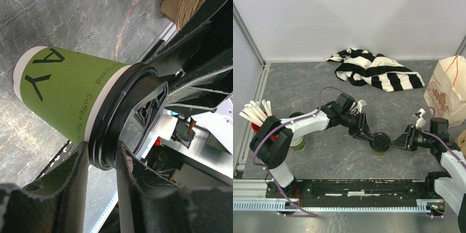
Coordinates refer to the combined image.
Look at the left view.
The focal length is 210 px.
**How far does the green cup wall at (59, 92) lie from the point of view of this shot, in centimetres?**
I'd say 15 cm.

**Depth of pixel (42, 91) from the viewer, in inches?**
Somewhere near 6 in.

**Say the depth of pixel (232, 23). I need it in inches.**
8 in or so.

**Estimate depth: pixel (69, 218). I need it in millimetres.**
The depth is 65 mm.

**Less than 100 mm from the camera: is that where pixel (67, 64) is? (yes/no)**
No.

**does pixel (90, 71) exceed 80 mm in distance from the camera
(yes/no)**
Yes.

